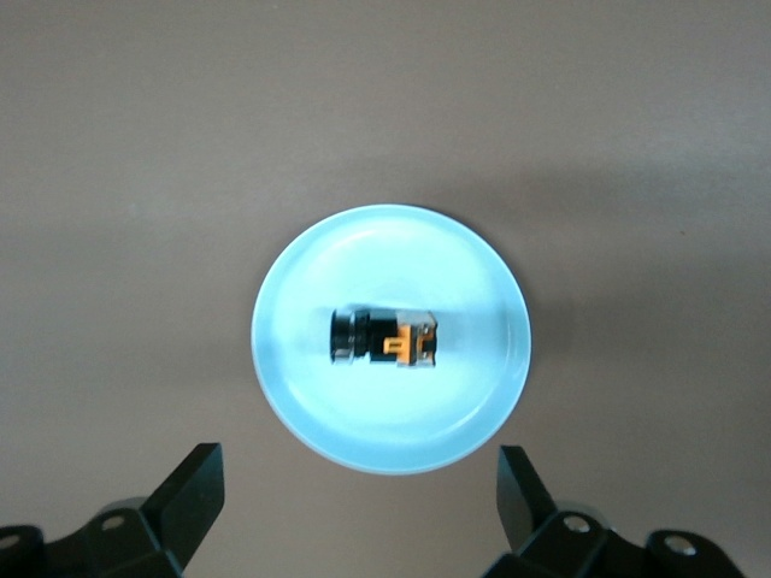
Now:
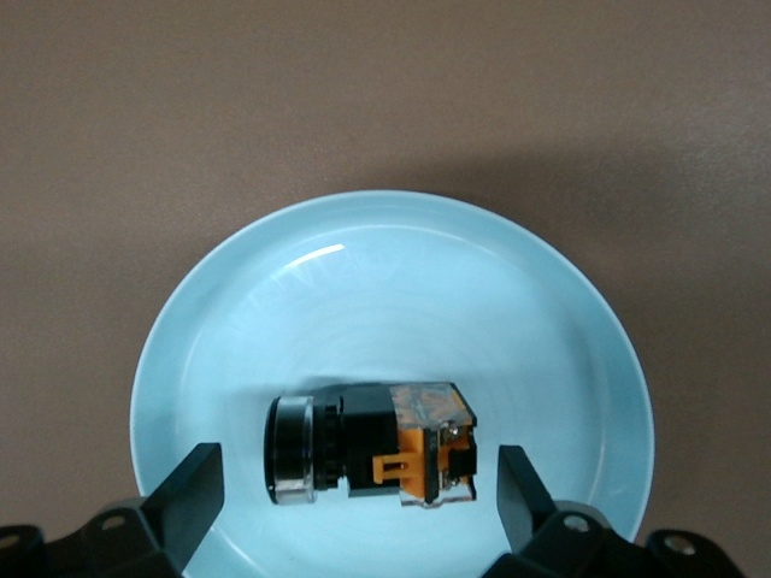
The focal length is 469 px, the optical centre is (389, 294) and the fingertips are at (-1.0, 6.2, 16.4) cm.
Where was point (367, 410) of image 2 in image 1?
[382, 317]
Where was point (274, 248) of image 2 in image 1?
[335, 231]
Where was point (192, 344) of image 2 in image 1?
[286, 282]
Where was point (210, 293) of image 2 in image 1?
[300, 253]
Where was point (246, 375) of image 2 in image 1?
[316, 300]
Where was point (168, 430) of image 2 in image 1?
[272, 327]
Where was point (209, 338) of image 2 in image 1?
[297, 278]
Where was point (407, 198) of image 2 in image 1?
[409, 210]
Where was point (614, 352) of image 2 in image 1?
[515, 303]
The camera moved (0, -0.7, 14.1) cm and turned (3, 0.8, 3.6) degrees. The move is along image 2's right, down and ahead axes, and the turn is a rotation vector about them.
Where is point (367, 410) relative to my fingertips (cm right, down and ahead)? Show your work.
Same point in image 1: (382, 317)
Lens distortion: small
With the camera's turn undone = (382, 317) rotated by (-3, -0.8, -3.6) degrees = (378, 342)
Parallax in y = 342 - 410 = -68 px
Pixels from centre = 342 - 294 = 48 px
Depth = (focal length * move down - pixels from centre * move ahead) / parallax = (469 * (-0.7) - 48 * 14.1) / (-68) = (-328.3 - 676.8) / (-68) = -1005.1 / (-68) = 14.8 cm
Right of the camera = (x - centre x) * depth / focal length = (367 - 389) * 14.8 / 469 = -0.7 cm
Down from the camera = (y - centre y) * depth / focal length = (410 - 294) * 14.8 / 469 = 3.7 cm
Offset = (right, down, depth) - fingertips = (-0.7, 3.7, 14.8) - (-1.0, 6.2, 16.4) = (0.3, -2.5, -1.6) cm
Between the fingers? no
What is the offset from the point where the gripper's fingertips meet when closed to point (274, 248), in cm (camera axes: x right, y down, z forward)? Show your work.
Same point in image 1: (335, 231)
Lens distortion: small
With the camera's turn undone = (335, 231) rotated by (-3, -0.8, -3.6) degrees = (326, 259)
Parallax in x = 326 - 274 = 52 px
Pixels from centre = 326 - 389 = -63 px
Depth = (focal length * move right - pixels from centre * move ahead) / parallax = (469 * 0 - (-63) * 14.1) / 52 = (0 - (-888.3)) / 52 = 888.3 / 52 = 17.1 cm
Right of the camera = (x - centre x) * depth / focal length = (274 - 389) * 17.1 / 469 = -4.2 cm
Down from the camera = (y - centre y) * depth / focal length = (248 - 294) * 17.1 / 469 = -1.7 cm
Offset = (right, down, depth) - fingertips = (-4.2, -1.7, 17.1) - (-1.0, 6.2, 16.4) = (-3.2, -7.9, 0.7) cm
Between the fingers? no
